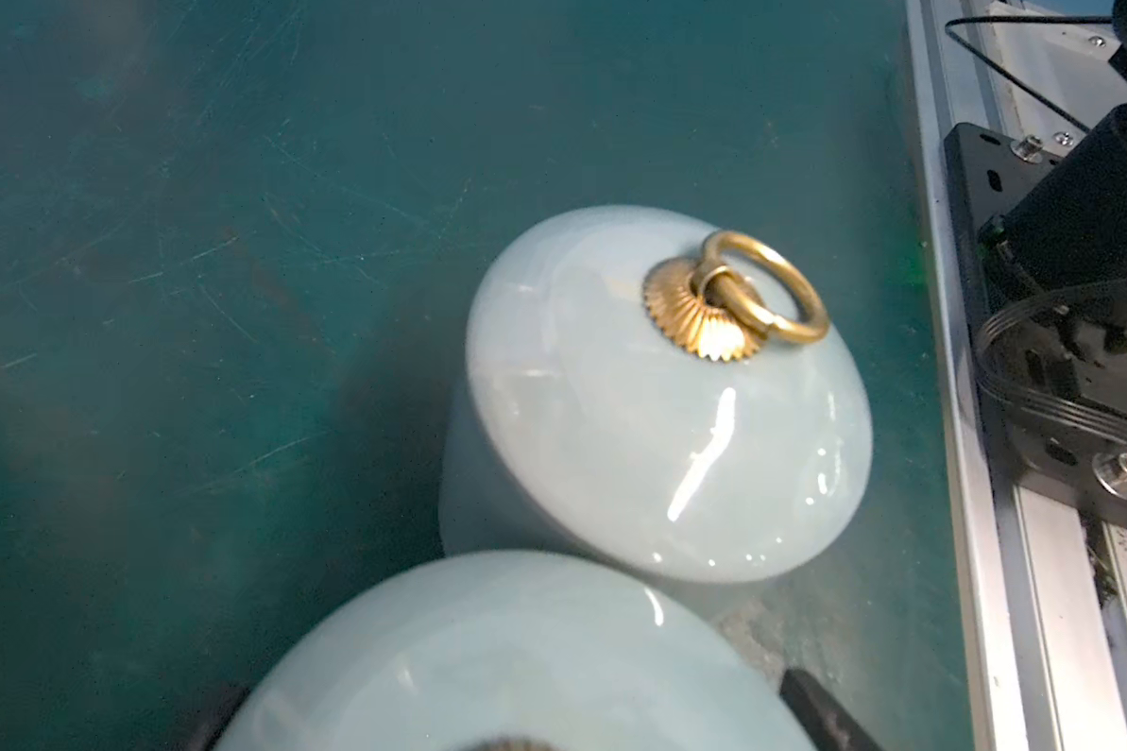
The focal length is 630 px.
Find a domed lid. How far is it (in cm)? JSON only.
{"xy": [694, 461], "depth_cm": 9.5}
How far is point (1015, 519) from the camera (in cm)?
19.7
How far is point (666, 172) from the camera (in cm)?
26.0
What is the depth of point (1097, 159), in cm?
21.3
